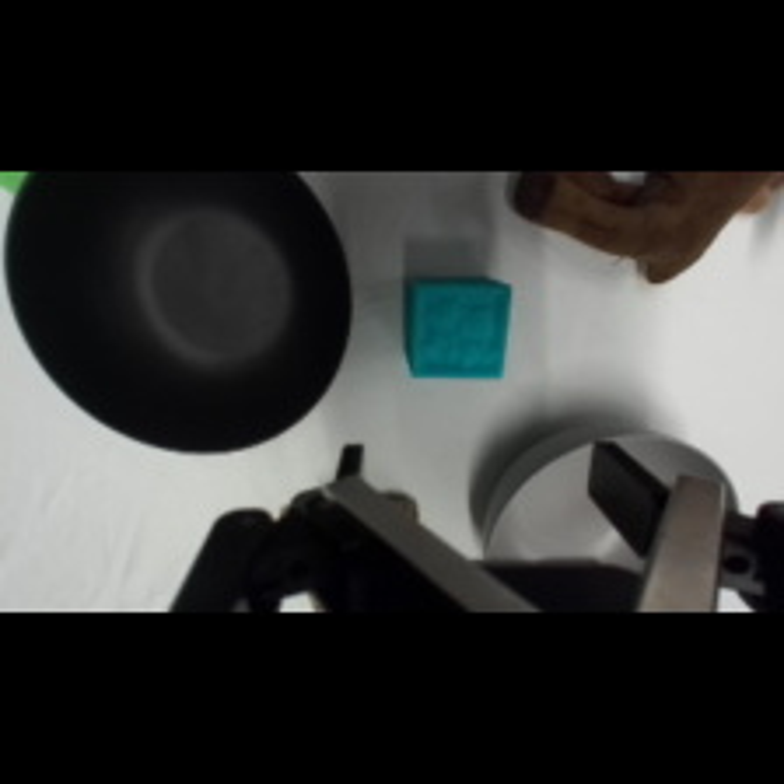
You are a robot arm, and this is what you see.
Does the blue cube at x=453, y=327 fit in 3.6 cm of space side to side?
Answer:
no
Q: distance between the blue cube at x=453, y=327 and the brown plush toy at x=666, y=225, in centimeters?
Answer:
13.5 cm
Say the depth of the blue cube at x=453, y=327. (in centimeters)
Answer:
24.9 cm
